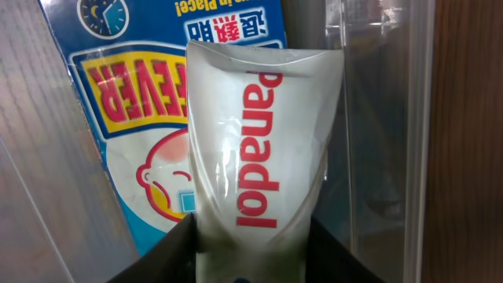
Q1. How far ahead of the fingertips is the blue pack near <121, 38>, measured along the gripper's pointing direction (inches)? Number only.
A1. 2.0

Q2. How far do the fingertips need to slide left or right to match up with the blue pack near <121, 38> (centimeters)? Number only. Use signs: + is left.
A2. 5.8

